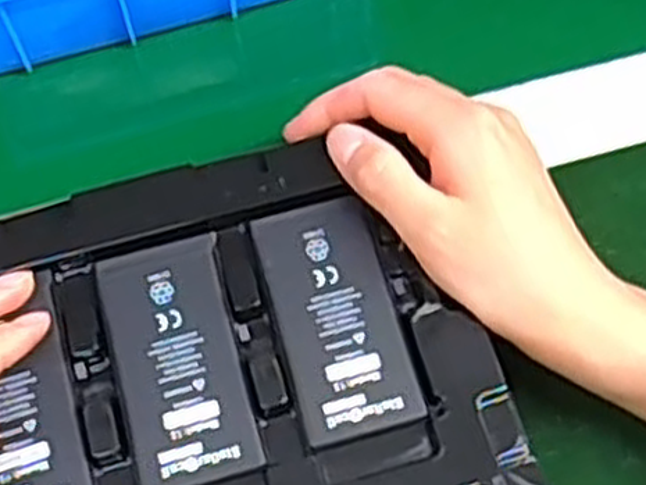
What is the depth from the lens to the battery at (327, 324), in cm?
36.7
